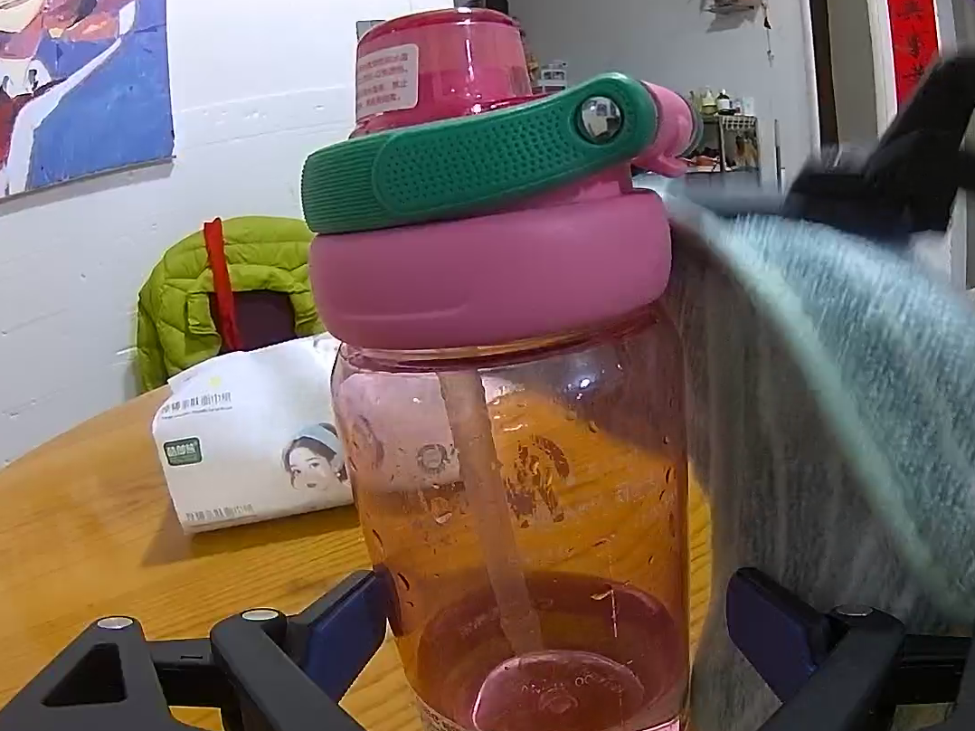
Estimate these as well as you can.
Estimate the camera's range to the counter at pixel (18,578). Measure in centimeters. 28.3
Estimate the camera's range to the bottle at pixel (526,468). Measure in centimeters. 10.2
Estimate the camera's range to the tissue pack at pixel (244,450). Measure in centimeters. 30.8
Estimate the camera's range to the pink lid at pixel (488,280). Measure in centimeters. 8.7
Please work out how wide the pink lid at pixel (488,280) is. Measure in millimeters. 18
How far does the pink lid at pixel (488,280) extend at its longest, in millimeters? 55
